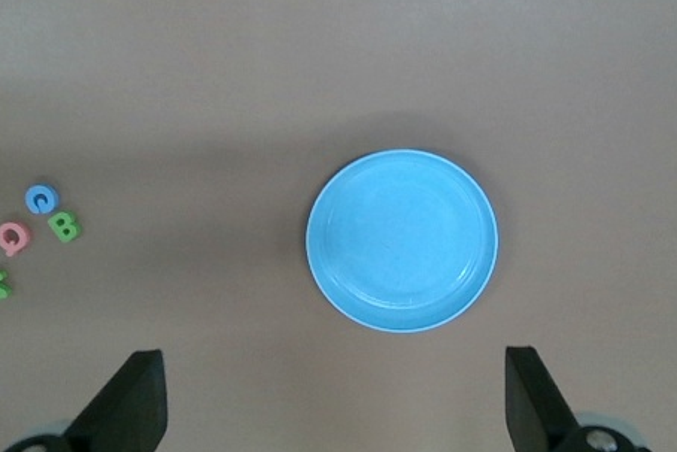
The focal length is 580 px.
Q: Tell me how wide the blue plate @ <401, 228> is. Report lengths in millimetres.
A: 198 mm.
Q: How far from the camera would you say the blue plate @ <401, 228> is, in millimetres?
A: 615 mm.
